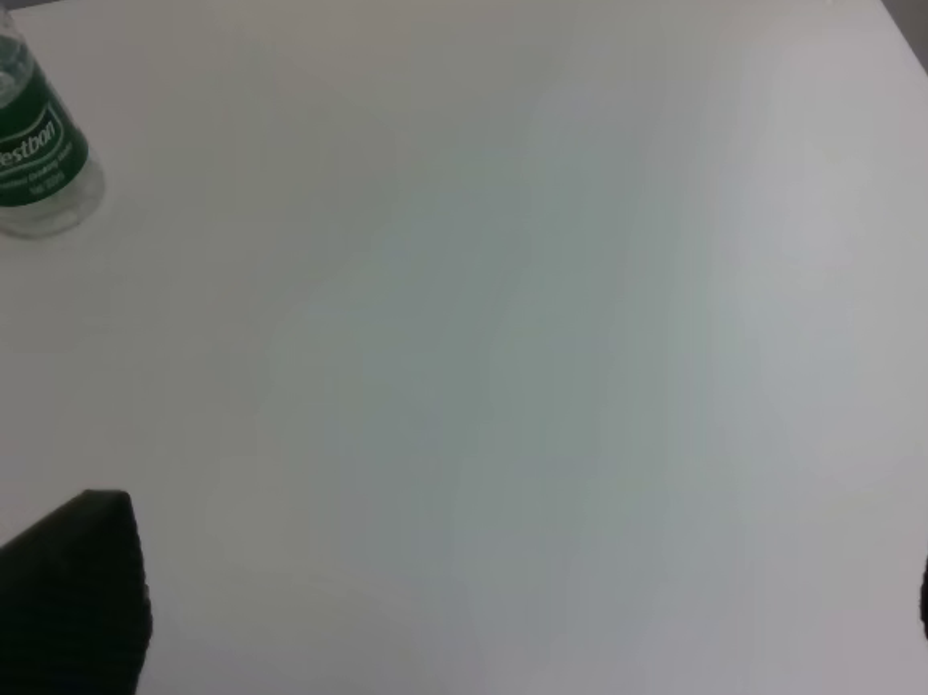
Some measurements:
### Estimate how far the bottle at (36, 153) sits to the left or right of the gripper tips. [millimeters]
Left: 178 millimeters

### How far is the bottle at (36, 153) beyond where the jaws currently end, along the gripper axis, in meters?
About 0.281 meters

